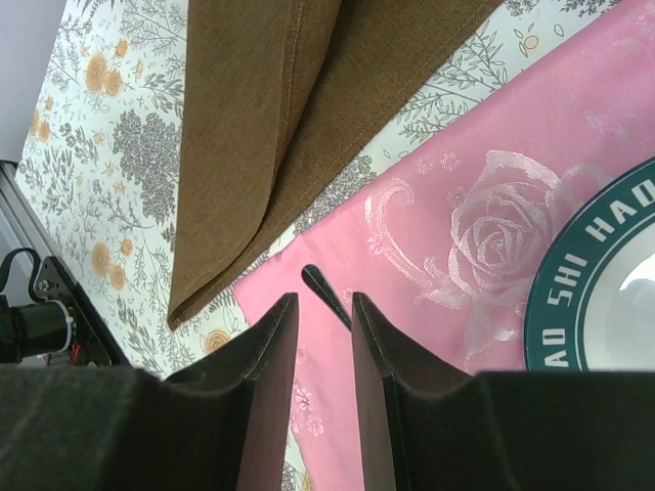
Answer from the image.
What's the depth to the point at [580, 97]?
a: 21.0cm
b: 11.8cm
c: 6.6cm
a
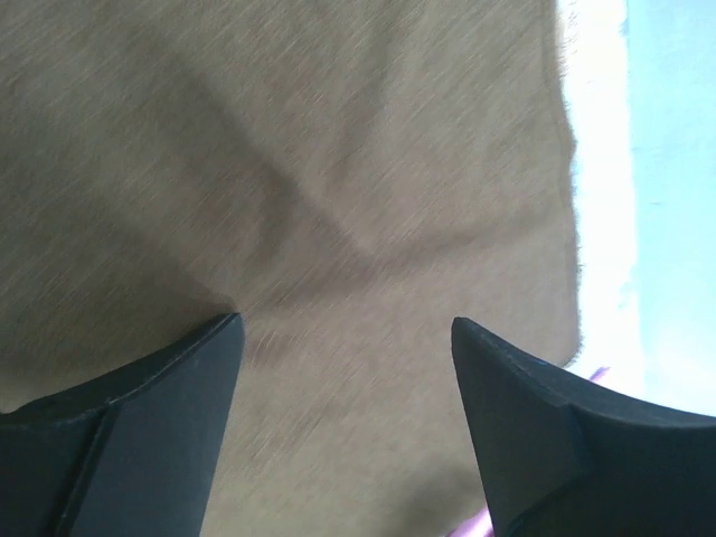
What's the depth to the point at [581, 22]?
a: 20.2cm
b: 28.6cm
a
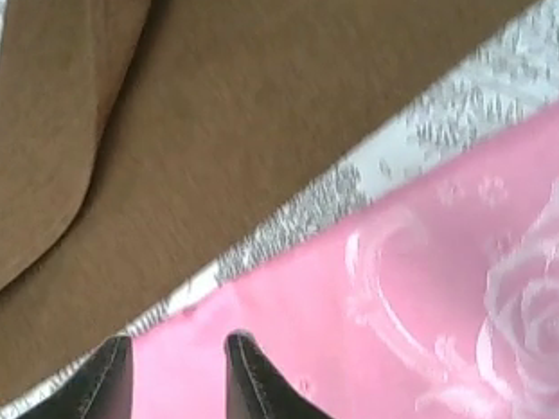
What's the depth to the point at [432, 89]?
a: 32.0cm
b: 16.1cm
a
